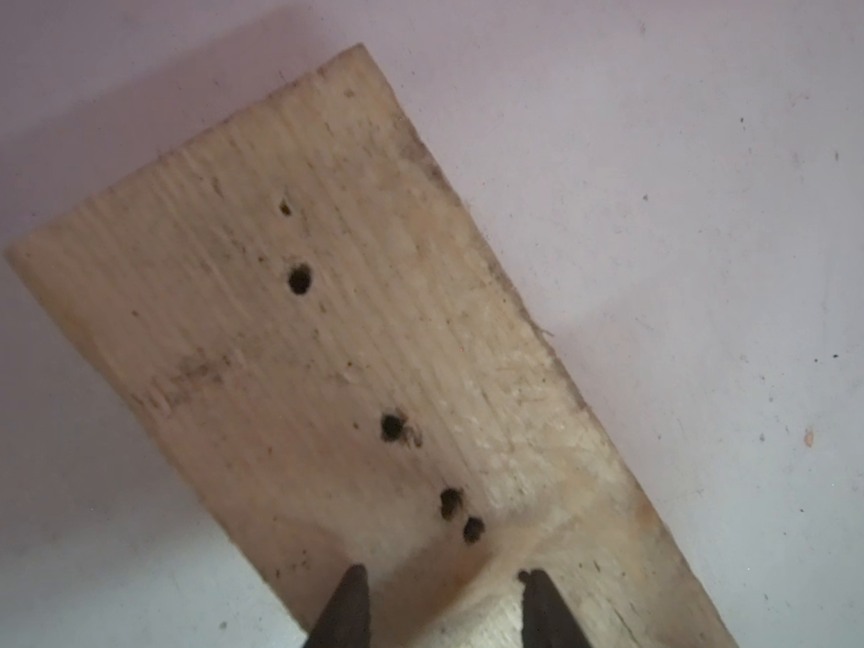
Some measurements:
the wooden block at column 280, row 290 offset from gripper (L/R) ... left by 34 millimeters
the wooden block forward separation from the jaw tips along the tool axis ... 28 millimeters
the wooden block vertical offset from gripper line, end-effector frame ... up by 51 millimeters
